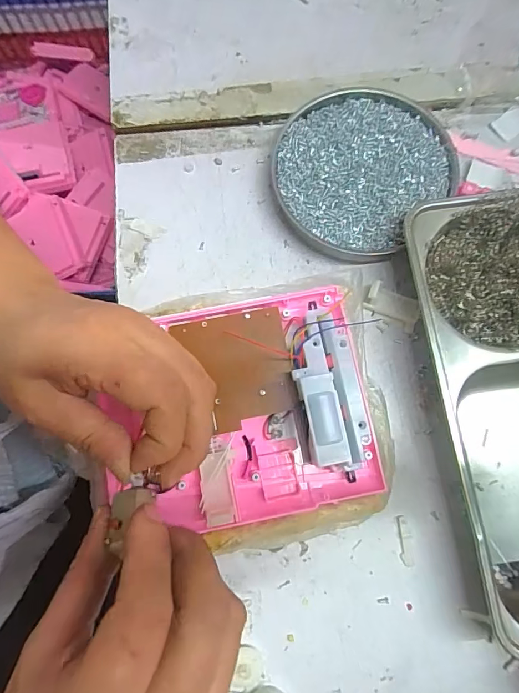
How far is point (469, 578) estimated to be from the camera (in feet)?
0.920

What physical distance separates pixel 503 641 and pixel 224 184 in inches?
13.94

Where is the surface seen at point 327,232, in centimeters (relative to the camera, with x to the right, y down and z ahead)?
(5.1, -8.4, 31.9)

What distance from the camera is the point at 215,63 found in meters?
0.358

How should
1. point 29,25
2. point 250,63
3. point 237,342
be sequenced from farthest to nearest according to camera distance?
point 29,25, point 250,63, point 237,342

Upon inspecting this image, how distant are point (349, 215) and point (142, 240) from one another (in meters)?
0.160

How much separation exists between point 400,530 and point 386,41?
0.388 m

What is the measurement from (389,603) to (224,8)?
488mm

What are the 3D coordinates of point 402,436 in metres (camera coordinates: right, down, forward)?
(0.101, 0.063, 0.303)

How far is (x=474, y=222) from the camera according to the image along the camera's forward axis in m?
0.293

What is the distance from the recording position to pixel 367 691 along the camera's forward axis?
0.269 metres

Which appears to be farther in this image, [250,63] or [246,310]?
[250,63]

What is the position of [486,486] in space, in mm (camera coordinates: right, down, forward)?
(154, 95, 291)

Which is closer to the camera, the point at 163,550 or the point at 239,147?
the point at 163,550

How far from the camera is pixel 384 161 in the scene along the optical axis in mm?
327

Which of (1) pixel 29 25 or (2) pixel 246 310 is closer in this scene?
(2) pixel 246 310

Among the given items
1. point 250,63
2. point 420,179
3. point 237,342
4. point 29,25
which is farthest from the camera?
point 29,25

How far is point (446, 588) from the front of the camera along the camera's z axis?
0.280 m

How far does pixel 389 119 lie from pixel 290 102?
0.270 ft

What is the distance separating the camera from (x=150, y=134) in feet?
1.163

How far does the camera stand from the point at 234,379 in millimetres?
272

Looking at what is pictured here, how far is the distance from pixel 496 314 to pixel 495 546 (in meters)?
0.153

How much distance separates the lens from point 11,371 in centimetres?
19.1
